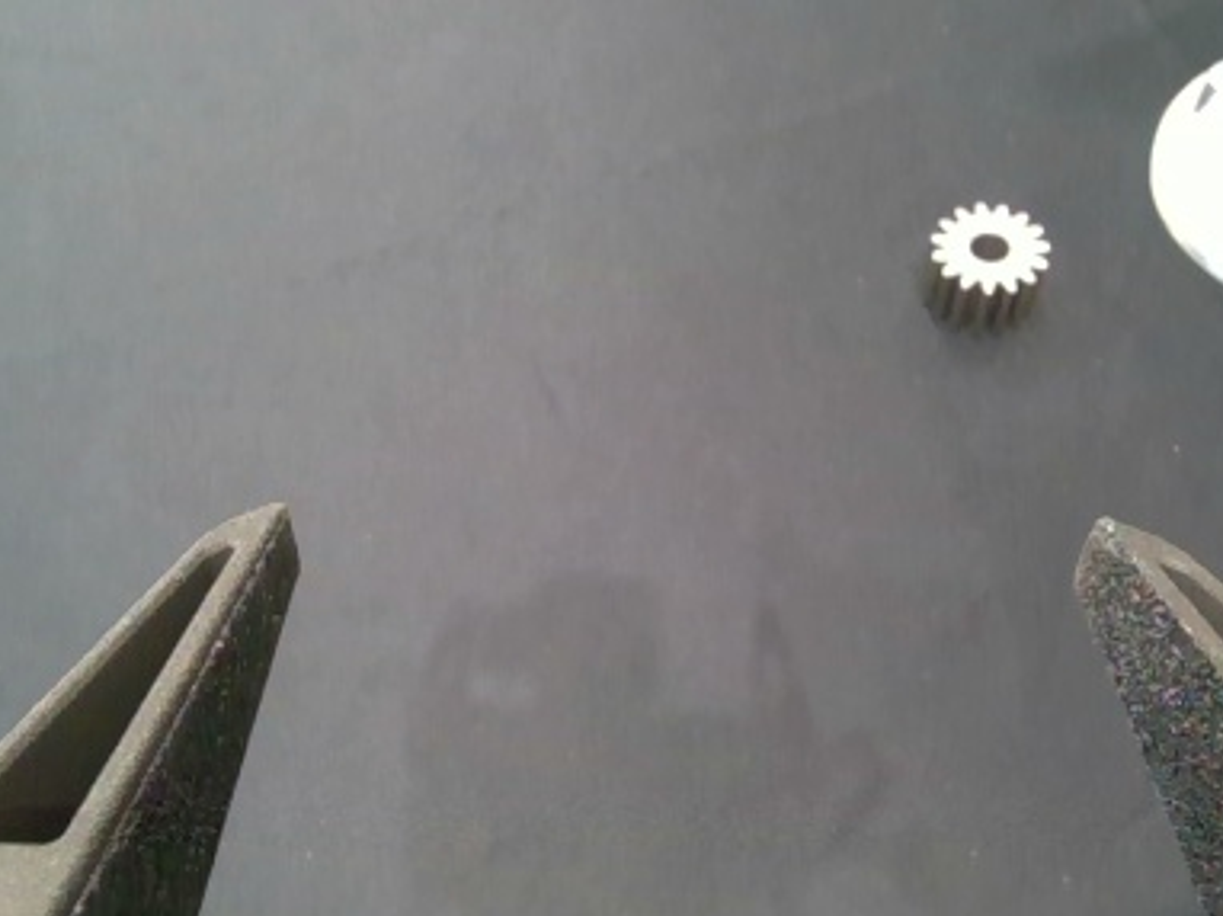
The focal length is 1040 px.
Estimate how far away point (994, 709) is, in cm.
33.8
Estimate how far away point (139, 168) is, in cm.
48.0
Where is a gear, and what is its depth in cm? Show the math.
Location: (990, 254)
Edge pixels: (990, 209), (990, 328)
Apparent span = 328 − 209 = 119 px
Real span ≈ 4.4 cm
Distance from the camera = focal length × real span ÷ apparent span = 1040 × 4.4 ÷ 119 = 38.5 cm
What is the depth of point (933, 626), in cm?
35.1
